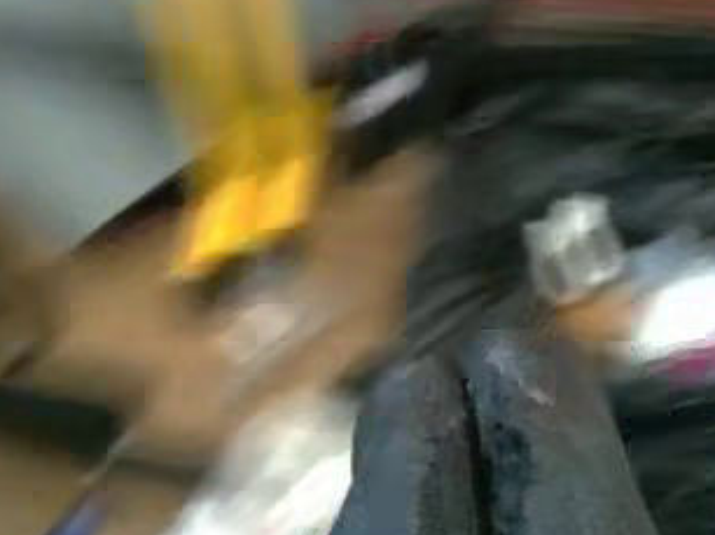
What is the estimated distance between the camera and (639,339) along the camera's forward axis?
2.933ft

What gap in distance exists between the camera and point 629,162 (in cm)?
96.4

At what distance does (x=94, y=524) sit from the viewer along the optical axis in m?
0.977

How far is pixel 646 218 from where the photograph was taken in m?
0.946

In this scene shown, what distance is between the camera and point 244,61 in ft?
3.826

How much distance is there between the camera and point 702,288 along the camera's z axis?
0.917 m

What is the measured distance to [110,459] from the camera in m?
1.021

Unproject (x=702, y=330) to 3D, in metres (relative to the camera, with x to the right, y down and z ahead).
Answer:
(0.332, 0.061, 0.890)

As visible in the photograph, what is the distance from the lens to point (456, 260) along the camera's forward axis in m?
0.859

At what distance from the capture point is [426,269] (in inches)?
33.51

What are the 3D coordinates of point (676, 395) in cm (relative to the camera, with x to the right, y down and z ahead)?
(27.7, 11.1, 80.4)

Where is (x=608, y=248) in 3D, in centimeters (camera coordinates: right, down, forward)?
(26.0, -1.9, 95.5)
